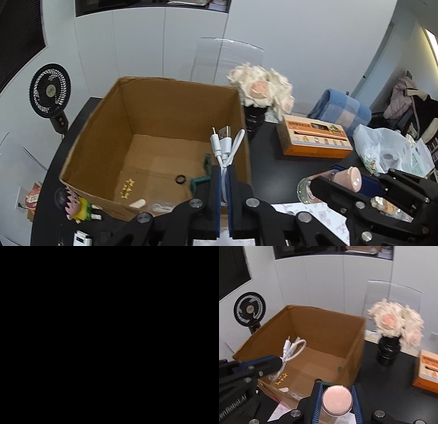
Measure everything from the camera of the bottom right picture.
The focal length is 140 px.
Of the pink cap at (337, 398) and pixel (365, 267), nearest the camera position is the pink cap at (337, 398).
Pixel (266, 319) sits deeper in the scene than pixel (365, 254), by 556mm.
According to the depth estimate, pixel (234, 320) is 1179mm from the camera.
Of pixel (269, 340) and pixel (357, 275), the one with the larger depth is pixel (357, 275).
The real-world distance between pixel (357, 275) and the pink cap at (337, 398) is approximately 1229mm.
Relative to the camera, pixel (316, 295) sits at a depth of 1491mm.
